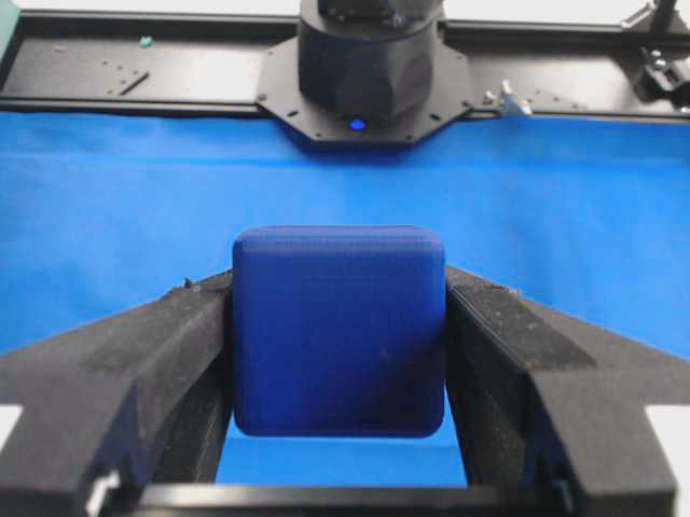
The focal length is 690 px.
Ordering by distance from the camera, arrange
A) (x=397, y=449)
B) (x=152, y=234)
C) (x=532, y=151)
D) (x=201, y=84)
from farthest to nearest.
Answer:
(x=201, y=84), (x=532, y=151), (x=152, y=234), (x=397, y=449)

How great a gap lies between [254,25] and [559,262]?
41.9 centimetres

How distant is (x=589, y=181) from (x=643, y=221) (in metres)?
0.06

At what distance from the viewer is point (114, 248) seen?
20.64 inches

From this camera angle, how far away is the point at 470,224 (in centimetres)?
54.7

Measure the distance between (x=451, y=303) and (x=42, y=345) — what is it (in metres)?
0.08

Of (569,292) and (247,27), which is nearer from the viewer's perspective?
(569,292)

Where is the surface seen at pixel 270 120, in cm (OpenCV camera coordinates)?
(-5.7, -12.1, 61.8)

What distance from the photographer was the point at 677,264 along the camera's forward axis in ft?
1.71

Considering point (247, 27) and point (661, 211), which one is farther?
point (247, 27)

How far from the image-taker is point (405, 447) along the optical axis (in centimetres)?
42.0

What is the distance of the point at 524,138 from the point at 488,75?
124mm

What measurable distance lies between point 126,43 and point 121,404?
2.344 ft

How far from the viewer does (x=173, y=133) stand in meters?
0.61

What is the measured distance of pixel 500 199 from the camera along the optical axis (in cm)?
56.6

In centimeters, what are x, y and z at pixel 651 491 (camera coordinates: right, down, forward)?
(3.9, 2.9, 8.3)

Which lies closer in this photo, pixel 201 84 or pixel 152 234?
pixel 152 234

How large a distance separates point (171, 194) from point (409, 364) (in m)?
0.47

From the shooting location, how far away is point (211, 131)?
61.4cm

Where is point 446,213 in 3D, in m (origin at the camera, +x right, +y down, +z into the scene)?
(0.092, -0.033, 0.554)

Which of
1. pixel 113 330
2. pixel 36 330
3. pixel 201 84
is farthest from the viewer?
pixel 201 84

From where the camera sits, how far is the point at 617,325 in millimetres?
482

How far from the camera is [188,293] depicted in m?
0.14
